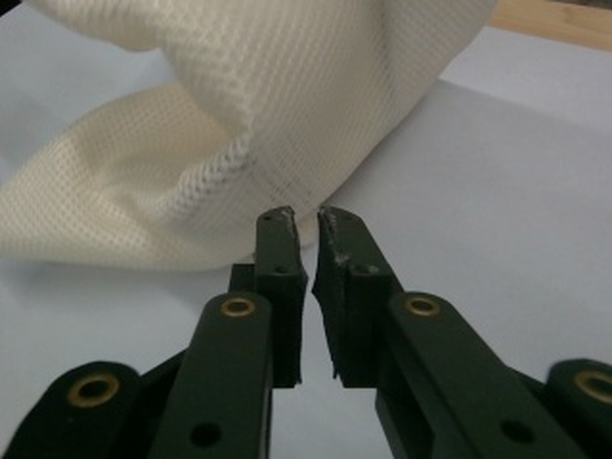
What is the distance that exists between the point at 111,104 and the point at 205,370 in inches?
8.28

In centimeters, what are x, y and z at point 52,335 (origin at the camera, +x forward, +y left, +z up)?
(22.1, 14.0, -5.9)

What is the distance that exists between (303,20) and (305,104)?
3.1cm

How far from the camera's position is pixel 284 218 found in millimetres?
110

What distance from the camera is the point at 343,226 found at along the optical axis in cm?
10.1

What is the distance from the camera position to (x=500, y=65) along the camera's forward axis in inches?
11.20

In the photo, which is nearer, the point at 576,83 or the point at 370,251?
the point at 370,251

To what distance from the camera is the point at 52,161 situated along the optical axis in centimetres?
21.0

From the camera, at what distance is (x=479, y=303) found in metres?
0.195

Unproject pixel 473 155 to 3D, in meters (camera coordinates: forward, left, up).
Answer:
(0.245, -0.096, 0.042)

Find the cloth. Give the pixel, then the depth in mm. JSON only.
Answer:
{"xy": [261, 94], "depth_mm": 155}

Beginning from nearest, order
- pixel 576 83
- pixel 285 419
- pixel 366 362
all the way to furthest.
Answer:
pixel 366 362 → pixel 285 419 → pixel 576 83

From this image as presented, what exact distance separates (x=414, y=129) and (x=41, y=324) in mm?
250

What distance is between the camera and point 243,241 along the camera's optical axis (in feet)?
0.662

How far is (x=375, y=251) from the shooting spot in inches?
3.46

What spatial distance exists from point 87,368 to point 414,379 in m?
0.049

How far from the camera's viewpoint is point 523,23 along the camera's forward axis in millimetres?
339

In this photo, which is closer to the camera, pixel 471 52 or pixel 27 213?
pixel 27 213
